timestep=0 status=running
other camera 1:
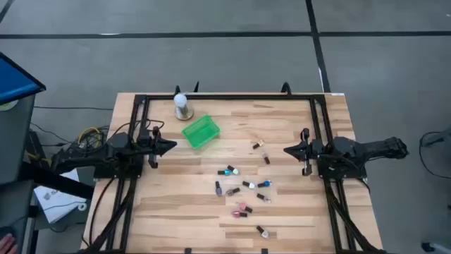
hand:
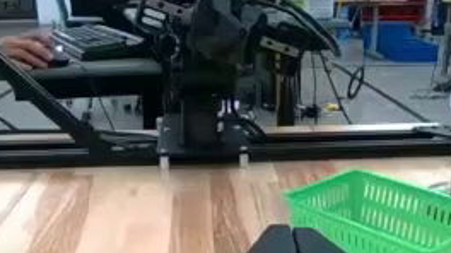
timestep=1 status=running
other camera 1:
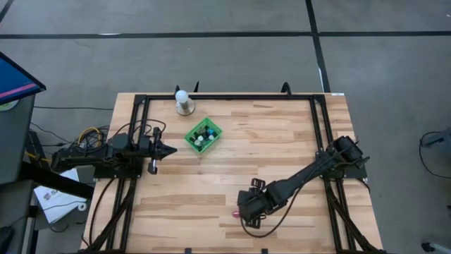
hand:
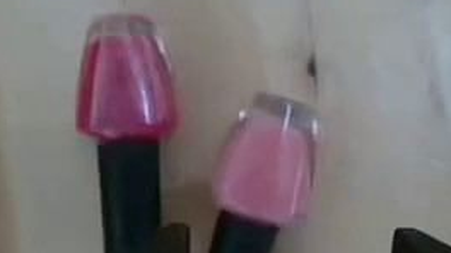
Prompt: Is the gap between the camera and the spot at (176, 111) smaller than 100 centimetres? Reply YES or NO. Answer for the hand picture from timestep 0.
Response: YES

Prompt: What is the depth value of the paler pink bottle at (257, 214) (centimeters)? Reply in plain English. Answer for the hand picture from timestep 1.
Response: The paler pink bottle at (257, 214) sits about 14.7 centimetres away.

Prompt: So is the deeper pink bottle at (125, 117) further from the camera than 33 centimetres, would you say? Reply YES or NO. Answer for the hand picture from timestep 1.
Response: NO

